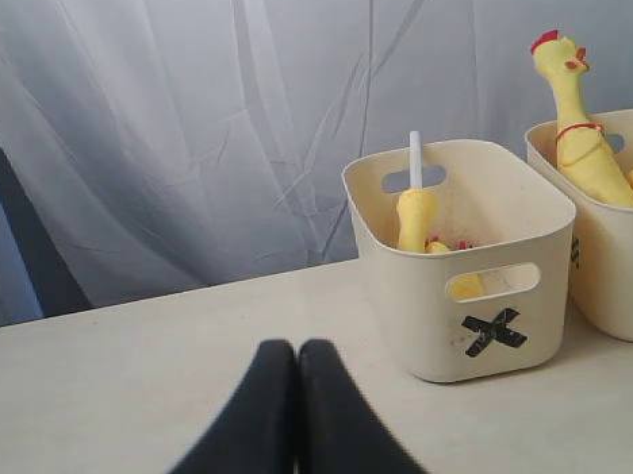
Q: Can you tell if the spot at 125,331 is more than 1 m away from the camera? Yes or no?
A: no
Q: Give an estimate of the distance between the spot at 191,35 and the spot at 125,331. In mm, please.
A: 379
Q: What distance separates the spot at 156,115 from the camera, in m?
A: 0.898
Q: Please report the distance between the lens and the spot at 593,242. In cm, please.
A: 60.9
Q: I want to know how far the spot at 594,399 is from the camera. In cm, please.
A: 58.2
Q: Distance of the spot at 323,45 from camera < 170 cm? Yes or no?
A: yes
